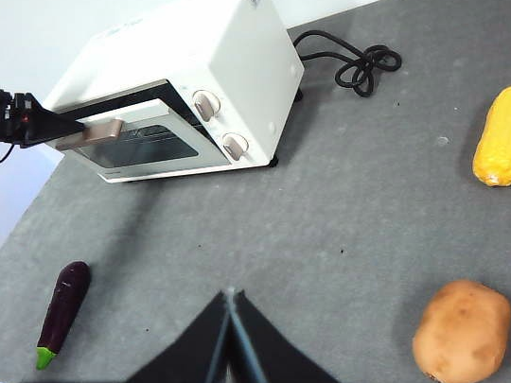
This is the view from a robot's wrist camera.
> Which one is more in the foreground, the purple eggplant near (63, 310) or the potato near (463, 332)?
potato
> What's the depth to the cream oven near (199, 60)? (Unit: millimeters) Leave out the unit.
493
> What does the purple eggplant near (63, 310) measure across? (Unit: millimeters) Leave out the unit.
42
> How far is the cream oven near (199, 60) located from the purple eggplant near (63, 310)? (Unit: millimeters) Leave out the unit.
417
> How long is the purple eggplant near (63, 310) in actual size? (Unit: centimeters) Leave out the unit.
16.8
